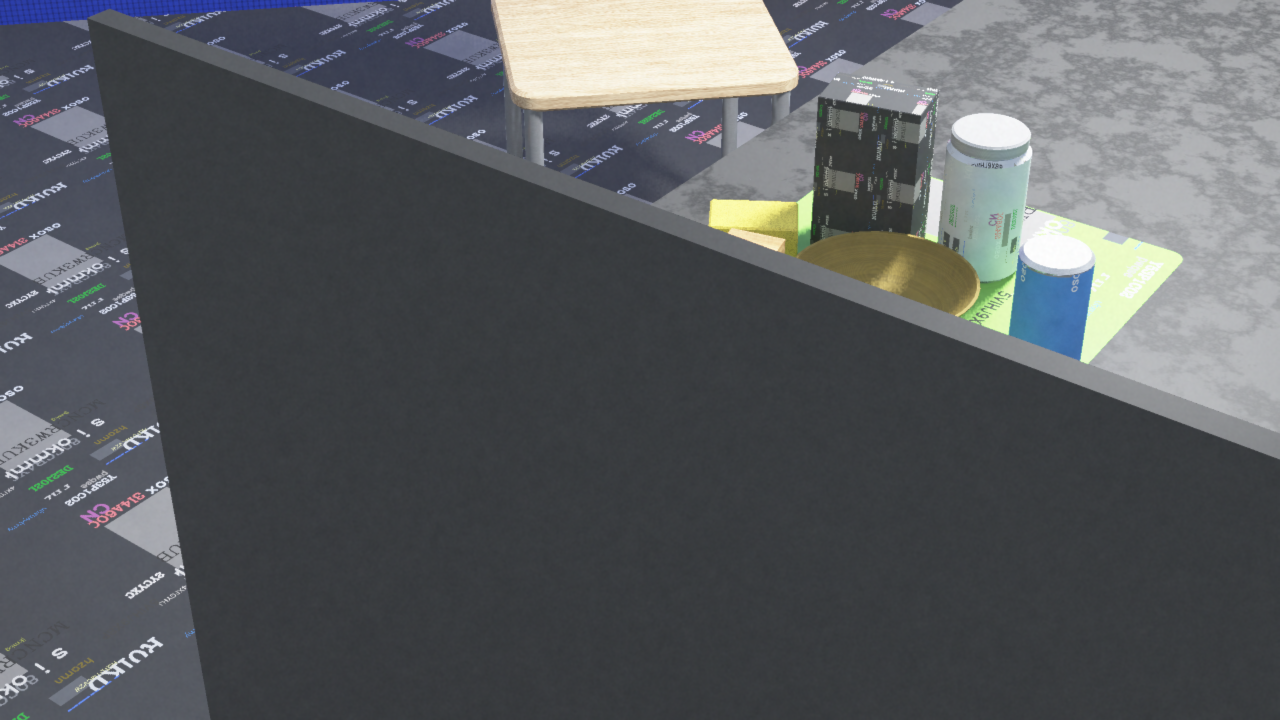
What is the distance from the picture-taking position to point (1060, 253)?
64.68 inches

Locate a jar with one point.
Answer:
(986, 192)

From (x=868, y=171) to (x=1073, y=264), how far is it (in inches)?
10.61

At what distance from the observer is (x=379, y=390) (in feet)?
4.268

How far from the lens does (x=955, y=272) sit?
1.804 metres

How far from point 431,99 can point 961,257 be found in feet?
7.234

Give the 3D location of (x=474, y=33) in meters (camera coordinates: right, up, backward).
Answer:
(-0.359, 0.708, -4.111)

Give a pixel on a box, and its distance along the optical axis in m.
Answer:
(872, 157), 1.817 m

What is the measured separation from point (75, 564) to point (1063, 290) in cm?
155.7

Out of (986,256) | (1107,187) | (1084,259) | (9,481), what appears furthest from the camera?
(9,481)

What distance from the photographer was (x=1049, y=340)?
5.440 feet

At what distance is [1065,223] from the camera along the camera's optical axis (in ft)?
6.342

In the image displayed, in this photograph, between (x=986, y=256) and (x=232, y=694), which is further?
(x=986, y=256)

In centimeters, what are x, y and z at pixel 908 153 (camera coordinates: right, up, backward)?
(25.5, 19.6, -179.9)

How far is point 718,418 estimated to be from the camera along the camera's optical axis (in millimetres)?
1107

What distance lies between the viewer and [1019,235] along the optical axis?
1.821 meters

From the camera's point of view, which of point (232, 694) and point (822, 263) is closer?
point (232, 694)

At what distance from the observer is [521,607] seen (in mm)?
1314

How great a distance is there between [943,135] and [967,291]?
0.373 meters
